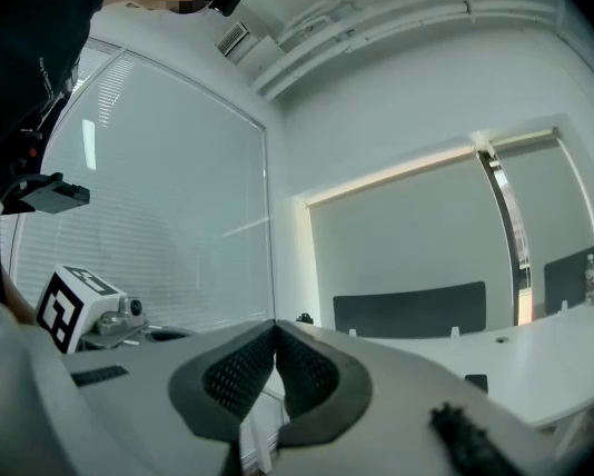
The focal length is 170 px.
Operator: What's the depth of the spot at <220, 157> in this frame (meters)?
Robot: 0.869m
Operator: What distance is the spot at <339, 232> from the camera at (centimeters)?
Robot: 122.2cm
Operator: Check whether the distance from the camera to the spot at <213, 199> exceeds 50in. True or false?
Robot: False
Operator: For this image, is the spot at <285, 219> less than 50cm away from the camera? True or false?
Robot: False
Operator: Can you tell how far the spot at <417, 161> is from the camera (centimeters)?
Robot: 94.9cm
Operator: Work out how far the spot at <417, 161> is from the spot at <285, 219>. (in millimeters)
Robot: 993mm
